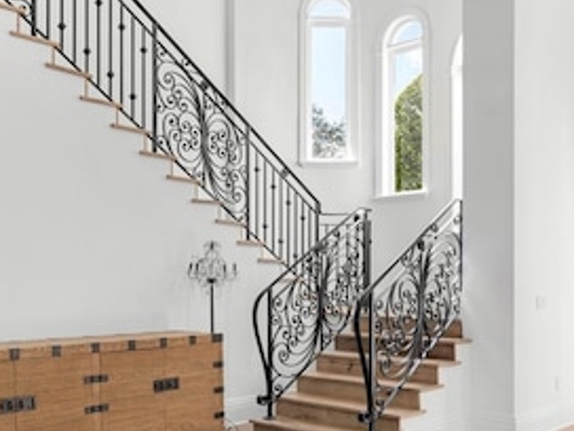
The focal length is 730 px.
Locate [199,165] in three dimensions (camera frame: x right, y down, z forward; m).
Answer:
(-0.87, -0.47, 7.24)

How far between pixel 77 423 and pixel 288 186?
4.28 meters

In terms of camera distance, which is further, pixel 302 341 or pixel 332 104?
pixel 332 104

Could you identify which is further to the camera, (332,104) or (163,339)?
(332,104)

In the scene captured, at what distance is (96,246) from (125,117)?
1.12 m

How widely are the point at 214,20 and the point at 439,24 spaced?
2.59 m

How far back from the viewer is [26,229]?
5216 millimetres

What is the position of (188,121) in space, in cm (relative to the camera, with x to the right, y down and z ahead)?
(-100, -94, 752)

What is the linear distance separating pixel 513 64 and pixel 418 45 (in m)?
2.77

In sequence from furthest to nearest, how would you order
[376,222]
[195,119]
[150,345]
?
1. [376,222]
2. [195,119]
3. [150,345]

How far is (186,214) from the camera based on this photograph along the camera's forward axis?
629 cm

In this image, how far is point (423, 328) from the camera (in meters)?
6.25

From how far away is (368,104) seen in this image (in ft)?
29.8

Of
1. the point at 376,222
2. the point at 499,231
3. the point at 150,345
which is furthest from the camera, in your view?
the point at 376,222

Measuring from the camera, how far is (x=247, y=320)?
673cm

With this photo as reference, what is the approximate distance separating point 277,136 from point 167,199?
9.60 ft

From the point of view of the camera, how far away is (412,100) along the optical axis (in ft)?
29.5

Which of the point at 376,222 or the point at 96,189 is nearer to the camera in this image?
the point at 96,189

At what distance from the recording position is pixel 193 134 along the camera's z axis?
7.25 m

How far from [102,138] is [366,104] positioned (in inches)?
165

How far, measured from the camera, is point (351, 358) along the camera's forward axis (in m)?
6.46

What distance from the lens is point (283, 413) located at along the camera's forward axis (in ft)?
20.2

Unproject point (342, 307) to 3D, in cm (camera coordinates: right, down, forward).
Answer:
(55, 91, 716)
